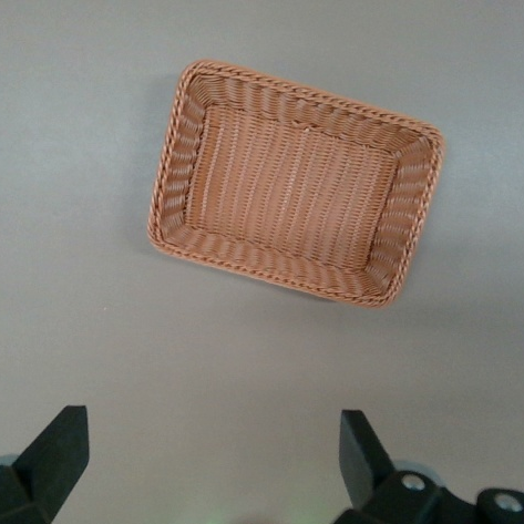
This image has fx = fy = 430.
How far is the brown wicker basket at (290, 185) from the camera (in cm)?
54.6
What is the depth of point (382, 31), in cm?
56.8
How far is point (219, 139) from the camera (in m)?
0.588
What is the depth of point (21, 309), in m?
0.639
